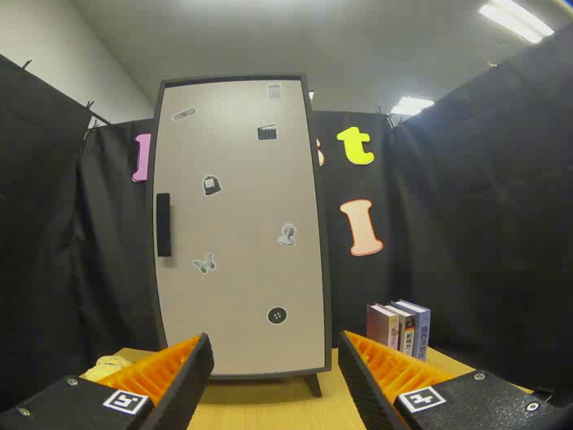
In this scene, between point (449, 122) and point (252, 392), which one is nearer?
point (252, 392)

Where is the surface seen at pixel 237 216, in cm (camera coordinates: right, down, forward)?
(-9.9, 0.3, 53.9)

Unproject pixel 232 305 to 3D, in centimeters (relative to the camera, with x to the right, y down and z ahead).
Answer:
(-10.9, 20.9, 50.3)

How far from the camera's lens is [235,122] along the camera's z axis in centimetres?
57.4

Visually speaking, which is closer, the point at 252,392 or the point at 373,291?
the point at 252,392

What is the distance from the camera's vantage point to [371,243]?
1323 millimetres

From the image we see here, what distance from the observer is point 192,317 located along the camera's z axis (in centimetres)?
48.8

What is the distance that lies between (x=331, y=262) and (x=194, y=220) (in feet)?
3.08

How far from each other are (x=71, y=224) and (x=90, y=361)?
2.807 feet

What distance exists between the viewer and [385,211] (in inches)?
52.06

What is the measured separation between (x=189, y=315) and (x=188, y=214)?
24.2cm

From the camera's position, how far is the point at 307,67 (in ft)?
7.77

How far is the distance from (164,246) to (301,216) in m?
0.29

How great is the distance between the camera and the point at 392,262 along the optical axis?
121.6 cm

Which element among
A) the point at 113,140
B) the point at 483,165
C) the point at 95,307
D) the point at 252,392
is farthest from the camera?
the point at 113,140

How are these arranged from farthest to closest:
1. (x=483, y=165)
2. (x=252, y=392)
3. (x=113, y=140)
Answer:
1. (x=113, y=140)
2. (x=483, y=165)
3. (x=252, y=392)

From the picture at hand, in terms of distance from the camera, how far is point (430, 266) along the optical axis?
39.20 inches

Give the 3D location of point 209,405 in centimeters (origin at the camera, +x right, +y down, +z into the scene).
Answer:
(-17.5, 50.1, 44.5)

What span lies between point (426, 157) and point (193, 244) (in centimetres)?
108.0

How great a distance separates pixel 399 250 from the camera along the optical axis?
1.19 m

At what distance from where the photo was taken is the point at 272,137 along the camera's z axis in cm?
57.5

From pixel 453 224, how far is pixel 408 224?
24.5cm

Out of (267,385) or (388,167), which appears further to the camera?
(388,167)
